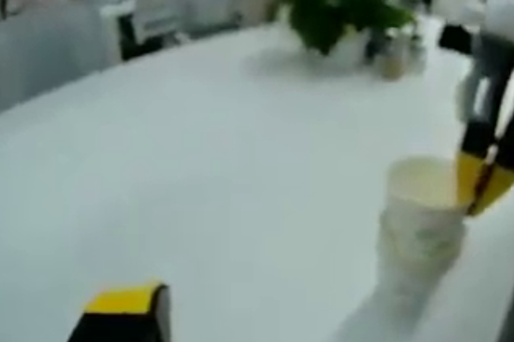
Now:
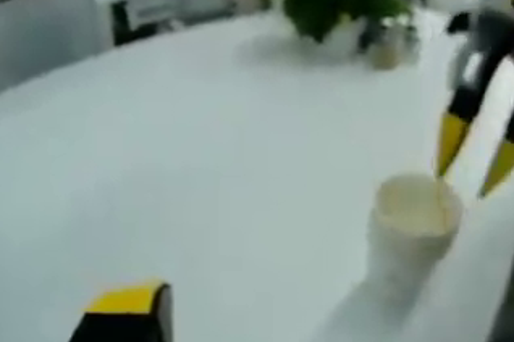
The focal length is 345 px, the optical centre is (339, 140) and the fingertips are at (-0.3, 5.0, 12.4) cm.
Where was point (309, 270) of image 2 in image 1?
[319, 282]
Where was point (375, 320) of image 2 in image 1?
[385, 330]
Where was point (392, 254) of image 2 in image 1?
[401, 265]
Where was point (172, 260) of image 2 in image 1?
[178, 270]
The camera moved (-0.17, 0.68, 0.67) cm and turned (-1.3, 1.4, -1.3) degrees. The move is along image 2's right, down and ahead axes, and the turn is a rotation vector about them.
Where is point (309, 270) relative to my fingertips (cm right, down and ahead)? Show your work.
Same point in image 1: (319, 282)
Lens distortion: small
With the camera's turn undone = (319, 282) rotated by (1.3, -1.4, 1.3) degrees = (308, 273)
Shift in y = 273 - 270 = 3 px, too small to triangulate
Estimated depth ≈ 32.9 cm
Right of the camera ≈ -3.0 cm
Down from the camera ≈ 13.1 cm
From the fingertips = (right, down, depth) - fingertips = (-3.0, 13.1, 32.9) - (-0.3, 5.0, 12.4) = (-2.7, 8.1, 20.5) cm
Between the fingers? no
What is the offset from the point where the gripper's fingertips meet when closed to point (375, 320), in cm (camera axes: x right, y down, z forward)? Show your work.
Same point in image 1: (385, 330)
Lens distortion: too large to triangulate
Estimated depth ≈ 28.3 cm
Right of the camera ≈ 3.3 cm
Down from the camera ≈ 16.4 cm
From the fingertips = (right, down, depth) - fingertips = (3.3, 16.4, 28.3) - (-0.3, 5.0, 12.4) = (3.6, 11.4, 15.9) cm
Between the fingers? no
